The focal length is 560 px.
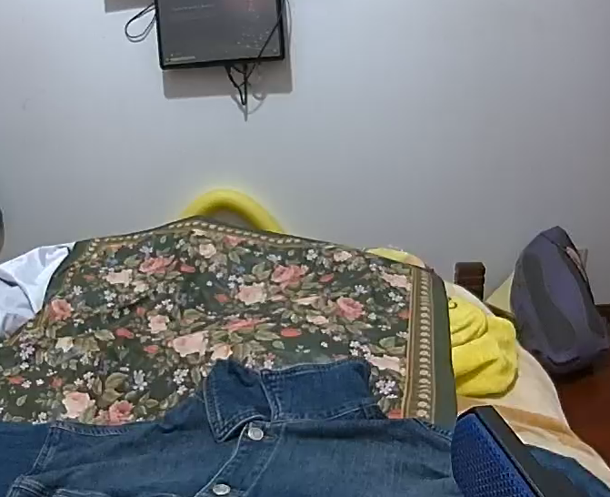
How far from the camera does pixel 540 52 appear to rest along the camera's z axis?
172.8 centimetres

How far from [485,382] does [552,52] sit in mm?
1455

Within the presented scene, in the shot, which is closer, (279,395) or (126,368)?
(279,395)

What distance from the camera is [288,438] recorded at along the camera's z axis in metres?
0.579

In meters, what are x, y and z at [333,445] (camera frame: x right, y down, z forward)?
(0.034, 0.203, 0.555)

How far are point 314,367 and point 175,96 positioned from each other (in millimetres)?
1383

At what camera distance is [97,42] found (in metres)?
1.723

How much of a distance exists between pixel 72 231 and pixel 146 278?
106.4 cm

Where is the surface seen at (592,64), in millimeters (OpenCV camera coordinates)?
(1051, -640, 1733)

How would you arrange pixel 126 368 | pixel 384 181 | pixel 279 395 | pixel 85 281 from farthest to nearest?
pixel 384 181 → pixel 85 281 → pixel 126 368 → pixel 279 395

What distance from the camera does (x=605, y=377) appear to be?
1.644 meters

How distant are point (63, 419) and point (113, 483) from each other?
0.186 m

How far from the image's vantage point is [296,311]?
32.69 inches

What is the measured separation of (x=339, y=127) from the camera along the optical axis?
71.47 inches

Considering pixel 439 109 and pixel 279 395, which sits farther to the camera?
pixel 439 109

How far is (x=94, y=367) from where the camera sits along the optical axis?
0.751 metres

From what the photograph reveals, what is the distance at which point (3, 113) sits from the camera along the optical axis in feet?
5.850

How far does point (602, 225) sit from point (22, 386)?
196.7 cm

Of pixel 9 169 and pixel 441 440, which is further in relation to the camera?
pixel 9 169

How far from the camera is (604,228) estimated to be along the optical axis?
6.248 feet

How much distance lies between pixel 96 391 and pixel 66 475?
18.9 centimetres

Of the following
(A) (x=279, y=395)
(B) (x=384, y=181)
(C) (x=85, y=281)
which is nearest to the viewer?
(A) (x=279, y=395)

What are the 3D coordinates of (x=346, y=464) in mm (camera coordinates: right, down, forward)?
(47, 213, 525)
